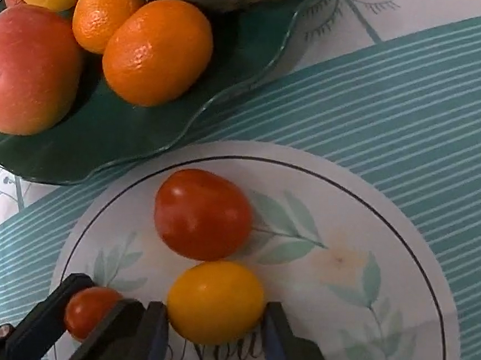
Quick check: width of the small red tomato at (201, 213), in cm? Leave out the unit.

3.5

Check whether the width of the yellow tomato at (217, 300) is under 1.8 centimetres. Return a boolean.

false

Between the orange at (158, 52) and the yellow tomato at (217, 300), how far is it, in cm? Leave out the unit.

8.7

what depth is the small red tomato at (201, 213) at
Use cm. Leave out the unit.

11.3

